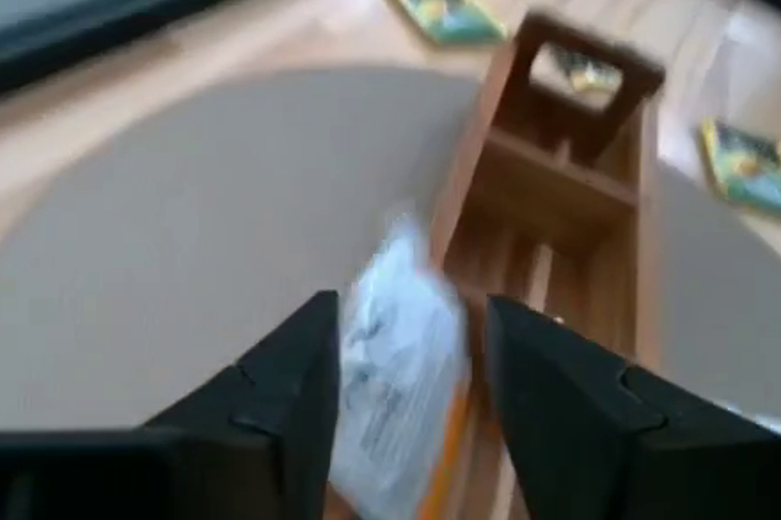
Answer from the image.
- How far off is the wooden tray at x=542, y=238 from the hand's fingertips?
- Around 151 millimeters to the wooden tray at x=542, y=238.
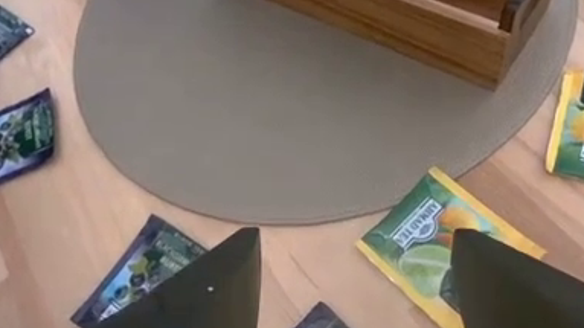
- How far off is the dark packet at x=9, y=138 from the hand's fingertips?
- Around 344 millimeters to the dark packet at x=9, y=138.
